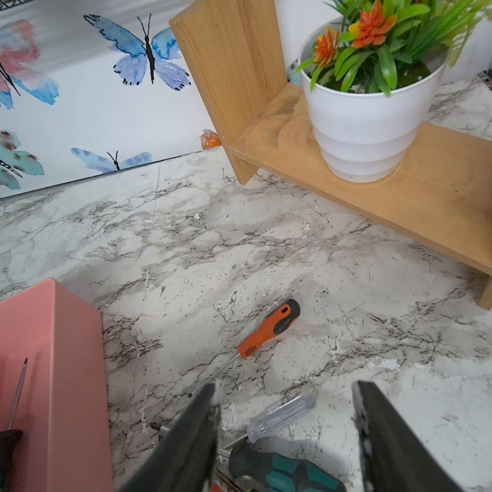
[INFO] fingers closest to the orange screwdriver at 269,328 or the dark-handled screwdriver at 0,451: The orange screwdriver
